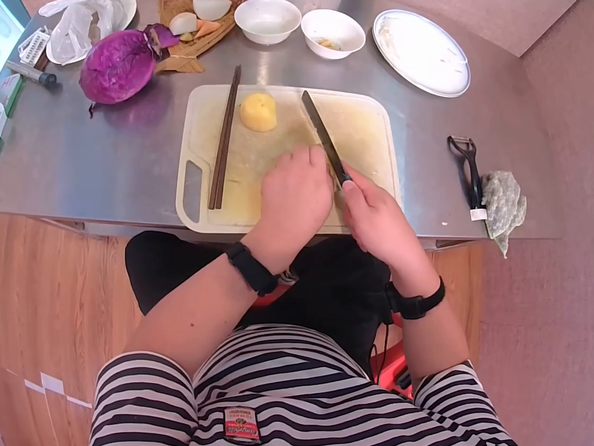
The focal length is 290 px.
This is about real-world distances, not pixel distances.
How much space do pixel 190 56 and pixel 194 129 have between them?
6.11 inches

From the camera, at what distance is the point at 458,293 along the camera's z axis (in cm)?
123.4

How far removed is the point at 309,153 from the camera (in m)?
0.38

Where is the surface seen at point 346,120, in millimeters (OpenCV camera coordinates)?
(82, -167, 452)

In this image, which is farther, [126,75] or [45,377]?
[45,377]

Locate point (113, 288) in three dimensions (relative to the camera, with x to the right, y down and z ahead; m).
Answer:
(-0.763, 0.281, 1.020)

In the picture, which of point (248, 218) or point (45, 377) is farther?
point (45, 377)

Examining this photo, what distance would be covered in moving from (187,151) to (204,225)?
0.12 metres

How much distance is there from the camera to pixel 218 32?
0.43 meters

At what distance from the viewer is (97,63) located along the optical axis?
0.983 feet

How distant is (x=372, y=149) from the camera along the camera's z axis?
1.470 feet

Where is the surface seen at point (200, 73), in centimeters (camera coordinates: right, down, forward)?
(-16.4, -25.3, 42.7)

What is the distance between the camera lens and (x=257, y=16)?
0.45m

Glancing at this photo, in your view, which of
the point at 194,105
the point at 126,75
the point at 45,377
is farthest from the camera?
the point at 45,377

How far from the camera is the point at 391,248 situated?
12.73 inches

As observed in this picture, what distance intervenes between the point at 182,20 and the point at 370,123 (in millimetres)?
384

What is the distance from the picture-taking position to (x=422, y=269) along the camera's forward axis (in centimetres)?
32.5

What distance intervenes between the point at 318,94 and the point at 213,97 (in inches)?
6.79

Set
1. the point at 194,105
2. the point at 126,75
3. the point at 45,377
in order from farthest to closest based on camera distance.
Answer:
the point at 45,377, the point at 194,105, the point at 126,75

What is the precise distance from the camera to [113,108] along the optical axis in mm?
404

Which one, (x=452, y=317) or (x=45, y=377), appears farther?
(x=45, y=377)

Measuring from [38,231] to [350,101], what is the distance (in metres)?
1.45

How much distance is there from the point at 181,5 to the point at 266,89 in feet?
1.01
